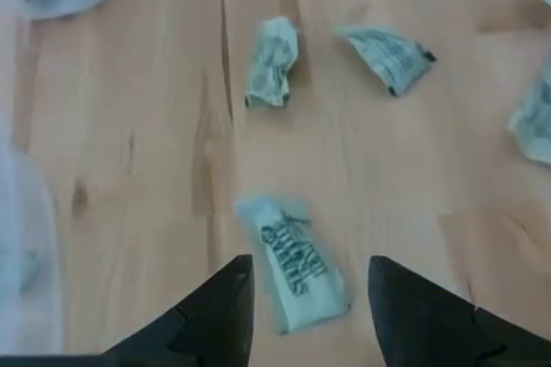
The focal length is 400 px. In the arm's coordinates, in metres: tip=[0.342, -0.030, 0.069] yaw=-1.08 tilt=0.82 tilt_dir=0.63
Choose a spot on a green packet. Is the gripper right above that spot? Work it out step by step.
Green packet: at (304, 279)
Spot straight below the gripper: (323, 317)
Error right in the image ~ -0.008 m
Error up in the image ~ 0.015 m
Image right, in the arm's axes = (cos(yaw), sin(yaw)) = (cos(-1.08), sin(-1.08)) = (0.471, -0.882)
Image up, in the arm's axes = (-sin(yaw), cos(yaw)) = (0.882, 0.471)
Move = error right * image right + error up * image up = -0.008 * (0.471, -0.882) + 0.015 * (0.882, 0.471) = (0.009, 0.014) m
Goal = tip + move = (0.342, -0.030) + (0.009, 0.014) = (0.351, -0.016) m
Length of the move = sqrt(0.009**2 + 0.014**2) = 0.017 m
Lined up (within 0.02 m)? 0.017 < 0.02, so yes
